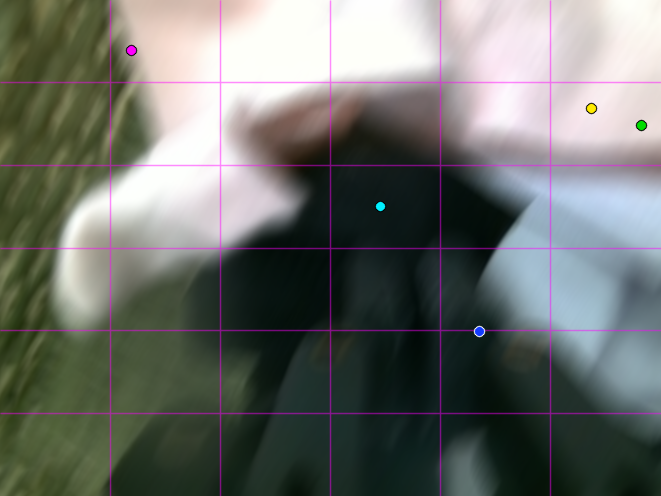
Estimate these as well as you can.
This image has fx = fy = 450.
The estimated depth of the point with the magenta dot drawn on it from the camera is 15.5 centimeters.
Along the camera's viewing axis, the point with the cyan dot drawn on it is 10.5 centimeters out.
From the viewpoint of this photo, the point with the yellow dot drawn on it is 9.0 centimeters away.
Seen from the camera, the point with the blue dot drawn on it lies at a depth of 7.6 centimeters.
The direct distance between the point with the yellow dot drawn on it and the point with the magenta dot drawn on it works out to 14.3 centimeters.
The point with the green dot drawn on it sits 8.5 centimeters from the camera.
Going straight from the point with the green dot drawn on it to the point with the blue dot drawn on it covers 5.4 centimeters.
